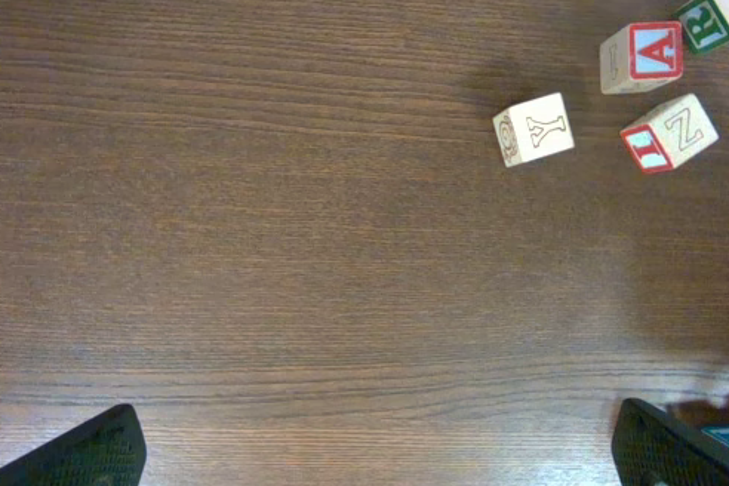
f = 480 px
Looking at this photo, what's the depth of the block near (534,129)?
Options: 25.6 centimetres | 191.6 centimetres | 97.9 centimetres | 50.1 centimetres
25.6 centimetres
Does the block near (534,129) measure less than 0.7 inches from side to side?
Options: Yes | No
No
